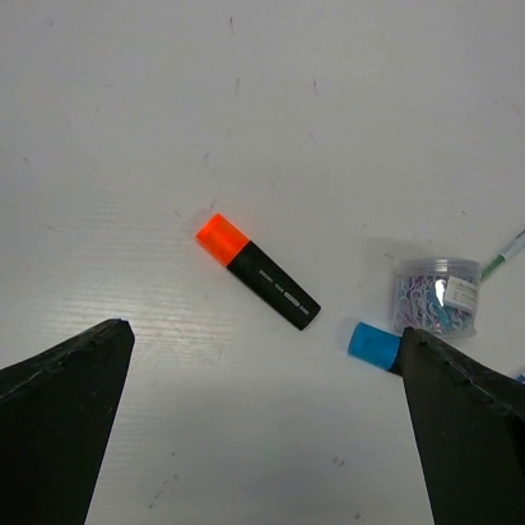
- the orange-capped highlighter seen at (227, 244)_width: 25 mm
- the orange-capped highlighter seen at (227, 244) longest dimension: 102 mm
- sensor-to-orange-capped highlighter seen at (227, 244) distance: 359 mm
